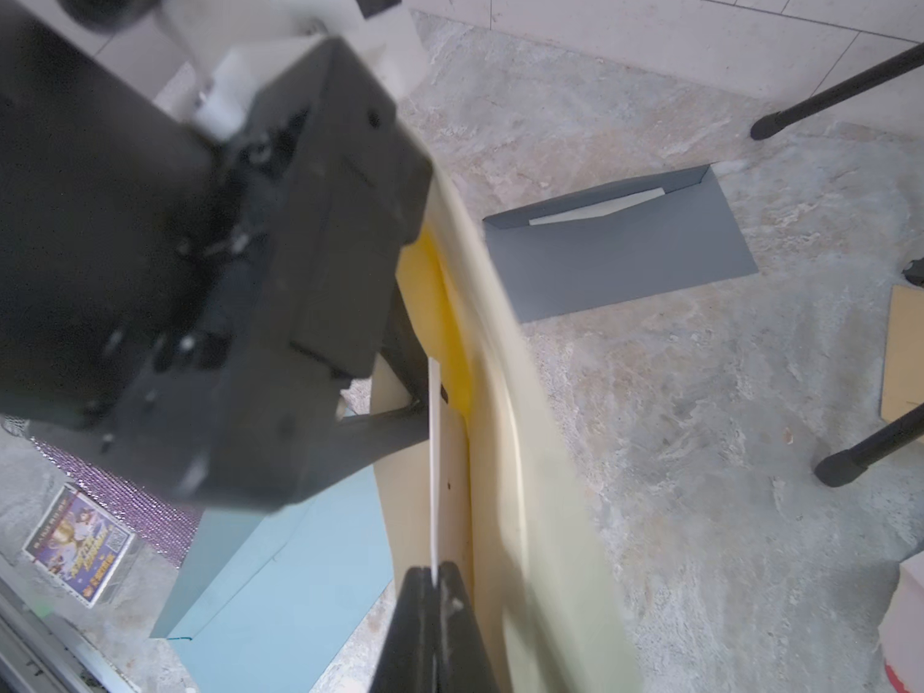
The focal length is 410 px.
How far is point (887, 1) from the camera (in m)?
0.323
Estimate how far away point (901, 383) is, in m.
0.317
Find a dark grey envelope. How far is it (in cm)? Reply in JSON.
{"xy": [670, 243], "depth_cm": 38.3}
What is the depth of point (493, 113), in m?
0.460
